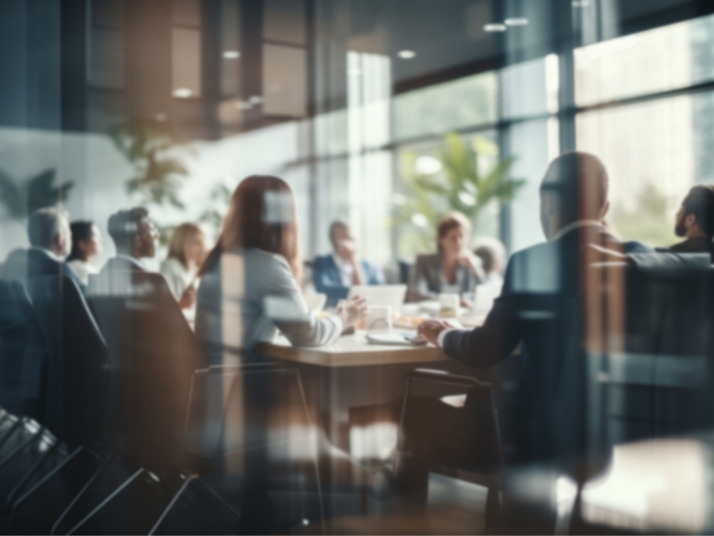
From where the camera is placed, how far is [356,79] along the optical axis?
2.31 meters

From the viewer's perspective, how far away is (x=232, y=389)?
7.10 feet

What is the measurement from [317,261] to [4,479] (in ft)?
4.37

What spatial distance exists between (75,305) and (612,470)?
5.88 feet

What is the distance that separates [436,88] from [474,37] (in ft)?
1.97

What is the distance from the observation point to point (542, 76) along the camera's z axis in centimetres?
212

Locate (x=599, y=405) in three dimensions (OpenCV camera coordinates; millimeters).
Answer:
(743, 421, 2088)

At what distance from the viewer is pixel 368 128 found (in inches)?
89.6

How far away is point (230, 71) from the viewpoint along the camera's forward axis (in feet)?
7.05

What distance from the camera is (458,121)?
296 centimetres

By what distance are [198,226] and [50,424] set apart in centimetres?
88

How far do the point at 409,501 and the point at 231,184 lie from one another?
121cm

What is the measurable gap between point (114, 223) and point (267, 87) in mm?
640

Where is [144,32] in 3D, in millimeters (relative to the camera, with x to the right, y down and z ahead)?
(-648, -717, 2098)

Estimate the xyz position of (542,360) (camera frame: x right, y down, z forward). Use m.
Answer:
(0.55, 0.28, 2.03)

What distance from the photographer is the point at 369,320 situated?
2.38 m

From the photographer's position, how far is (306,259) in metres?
2.22

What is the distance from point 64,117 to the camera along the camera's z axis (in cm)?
217
